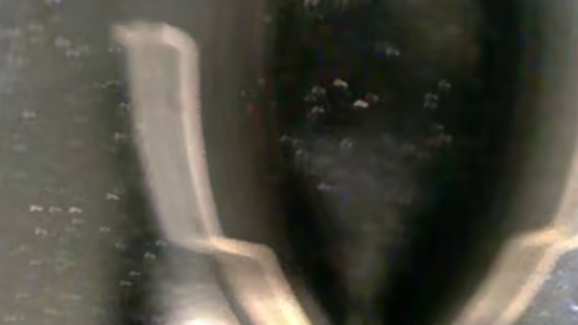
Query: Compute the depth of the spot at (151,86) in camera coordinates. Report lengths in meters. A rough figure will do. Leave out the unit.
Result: 0.07
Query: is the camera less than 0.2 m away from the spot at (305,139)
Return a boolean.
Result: true
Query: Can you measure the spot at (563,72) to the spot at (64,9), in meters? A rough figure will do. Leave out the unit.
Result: 0.07
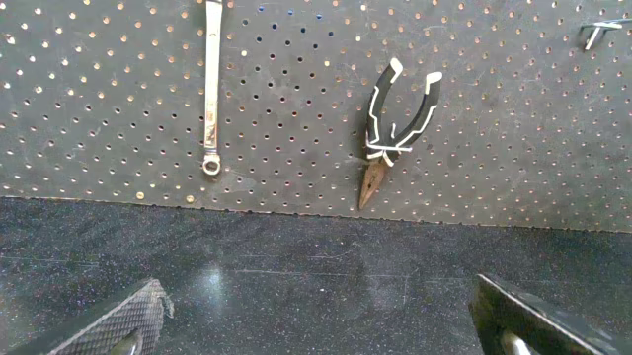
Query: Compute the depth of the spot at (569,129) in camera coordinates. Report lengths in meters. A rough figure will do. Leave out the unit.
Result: 0.35
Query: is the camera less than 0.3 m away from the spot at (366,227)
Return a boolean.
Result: false
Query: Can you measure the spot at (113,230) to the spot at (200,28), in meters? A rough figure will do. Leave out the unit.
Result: 0.21
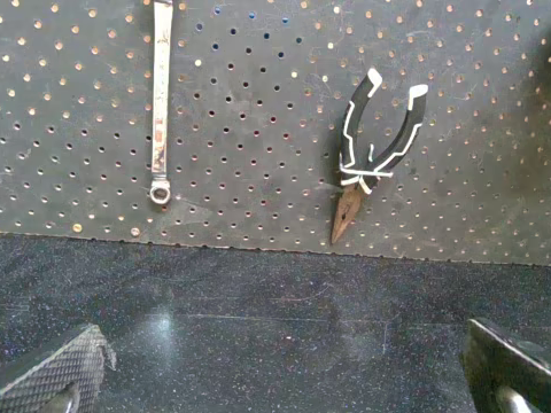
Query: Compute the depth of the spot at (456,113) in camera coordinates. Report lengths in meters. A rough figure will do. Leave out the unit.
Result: 0.33
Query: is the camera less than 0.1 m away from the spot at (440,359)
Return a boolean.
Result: false
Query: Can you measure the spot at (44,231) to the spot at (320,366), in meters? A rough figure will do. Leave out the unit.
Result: 0.27
